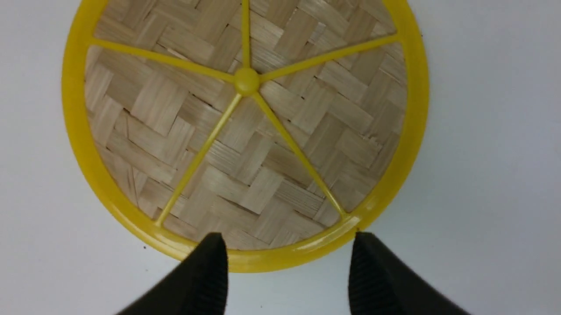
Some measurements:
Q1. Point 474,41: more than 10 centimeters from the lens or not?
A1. yes

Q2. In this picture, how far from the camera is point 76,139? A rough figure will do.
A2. approximately 23 centimeters

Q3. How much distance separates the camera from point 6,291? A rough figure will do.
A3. approximately 24 centimeters

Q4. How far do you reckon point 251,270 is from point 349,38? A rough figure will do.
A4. approximately 15 centimeters

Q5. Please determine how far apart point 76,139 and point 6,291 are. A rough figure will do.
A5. approximately 10 centimeters

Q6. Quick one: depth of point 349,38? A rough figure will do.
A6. approximately 23 centimeters

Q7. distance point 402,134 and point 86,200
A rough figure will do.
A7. approximately 20 centimeters

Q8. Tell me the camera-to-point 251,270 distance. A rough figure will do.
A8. approximately 24 centimeters

